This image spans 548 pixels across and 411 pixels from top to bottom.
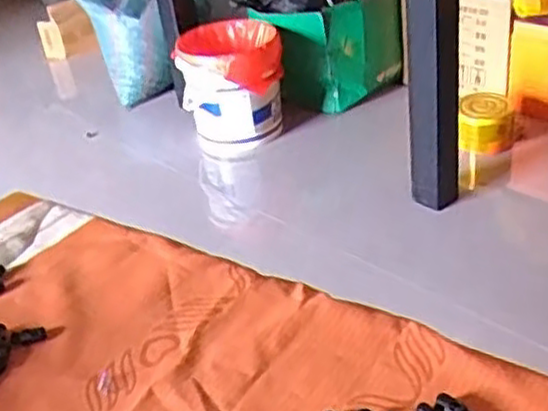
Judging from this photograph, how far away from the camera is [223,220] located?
6.608 feet

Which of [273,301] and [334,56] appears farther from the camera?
[334,56]

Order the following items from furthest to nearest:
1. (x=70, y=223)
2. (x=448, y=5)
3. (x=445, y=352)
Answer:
(x=448, y=5), (x=70, y=223), (x=445, y=352)

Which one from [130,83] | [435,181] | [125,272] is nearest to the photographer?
[125,272]

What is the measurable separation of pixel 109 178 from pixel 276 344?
1.534 meters

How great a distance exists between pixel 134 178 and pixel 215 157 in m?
0.248

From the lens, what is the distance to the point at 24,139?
7.006 feet

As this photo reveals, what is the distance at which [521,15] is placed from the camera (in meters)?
1.764

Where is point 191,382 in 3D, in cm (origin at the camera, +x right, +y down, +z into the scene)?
(-6.0, 12.8, 54.1)

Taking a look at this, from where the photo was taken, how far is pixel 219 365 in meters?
0.552

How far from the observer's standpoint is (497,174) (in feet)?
5.674

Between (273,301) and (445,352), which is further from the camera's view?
(273,301)

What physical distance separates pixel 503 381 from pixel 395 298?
2.766ft

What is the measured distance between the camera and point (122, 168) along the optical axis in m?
2.009

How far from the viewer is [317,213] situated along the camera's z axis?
186.8 centimetres

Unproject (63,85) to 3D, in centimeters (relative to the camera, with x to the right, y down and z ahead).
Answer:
(-75.1, -42.9, 266.6)

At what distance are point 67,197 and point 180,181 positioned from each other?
1.052 ft

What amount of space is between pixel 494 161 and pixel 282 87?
575 millimetres

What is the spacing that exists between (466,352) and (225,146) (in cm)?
142.0

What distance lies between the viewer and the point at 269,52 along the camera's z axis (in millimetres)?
1812

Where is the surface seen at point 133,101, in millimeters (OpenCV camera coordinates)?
(-416, -308, 2206)

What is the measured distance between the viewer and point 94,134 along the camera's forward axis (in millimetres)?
2093

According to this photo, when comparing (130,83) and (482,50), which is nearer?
(482,50)
